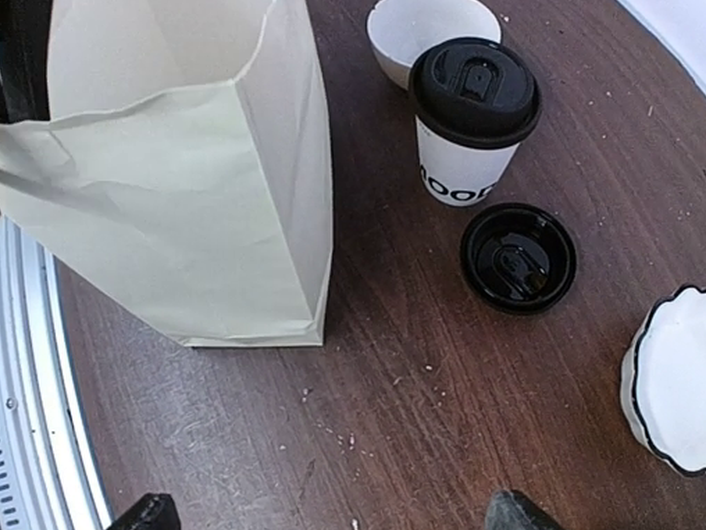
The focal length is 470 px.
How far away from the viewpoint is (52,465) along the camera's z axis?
1.040 ft

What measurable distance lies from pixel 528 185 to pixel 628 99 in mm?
172

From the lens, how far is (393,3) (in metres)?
0.392

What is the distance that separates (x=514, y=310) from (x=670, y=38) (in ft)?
1.447

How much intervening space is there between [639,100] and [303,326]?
0.407 m

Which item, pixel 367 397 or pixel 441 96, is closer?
pixel 441 96

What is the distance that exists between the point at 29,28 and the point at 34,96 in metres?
0.020

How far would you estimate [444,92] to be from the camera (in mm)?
266

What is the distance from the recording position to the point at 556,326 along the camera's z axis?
1.101 ft

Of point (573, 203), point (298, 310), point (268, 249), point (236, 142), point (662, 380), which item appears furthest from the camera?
point (573, 203)

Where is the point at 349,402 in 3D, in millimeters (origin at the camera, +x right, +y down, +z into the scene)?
(-2, 98, 327)

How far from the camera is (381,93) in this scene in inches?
16.66

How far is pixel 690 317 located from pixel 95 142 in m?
0.399

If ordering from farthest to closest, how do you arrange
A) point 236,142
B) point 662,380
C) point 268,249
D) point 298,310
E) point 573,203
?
point 573,203 → point 662,380 → point 298,310 → point 268,249 → point 236,142

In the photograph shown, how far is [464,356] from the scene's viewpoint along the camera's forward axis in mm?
333

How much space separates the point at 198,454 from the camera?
1.046 ft

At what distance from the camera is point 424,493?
30.0cm

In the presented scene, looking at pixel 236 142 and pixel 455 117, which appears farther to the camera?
pixel 455 117

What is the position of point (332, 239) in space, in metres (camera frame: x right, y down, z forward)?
(-0.016, -0.019, 0.365)

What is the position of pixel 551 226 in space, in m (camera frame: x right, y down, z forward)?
(0.152, -0.030, 0.341)

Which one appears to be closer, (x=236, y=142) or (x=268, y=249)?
(x=236, y=142)

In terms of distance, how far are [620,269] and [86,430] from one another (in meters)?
0.458

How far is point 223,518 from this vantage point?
0.301m
